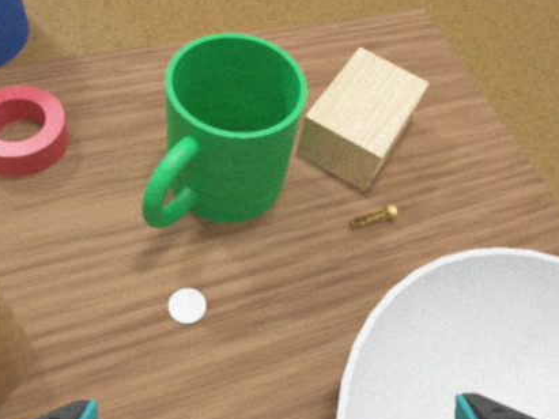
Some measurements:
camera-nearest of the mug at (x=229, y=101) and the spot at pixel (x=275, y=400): The spot at pixel (x=275, y=400)
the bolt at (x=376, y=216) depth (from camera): 346 mm
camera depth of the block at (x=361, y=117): 347 mm
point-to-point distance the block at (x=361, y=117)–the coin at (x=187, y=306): 148 mm
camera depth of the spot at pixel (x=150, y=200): 274 mm
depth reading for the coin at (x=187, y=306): 306 mm
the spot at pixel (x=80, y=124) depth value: 359 mm
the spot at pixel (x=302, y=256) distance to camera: 333 mm
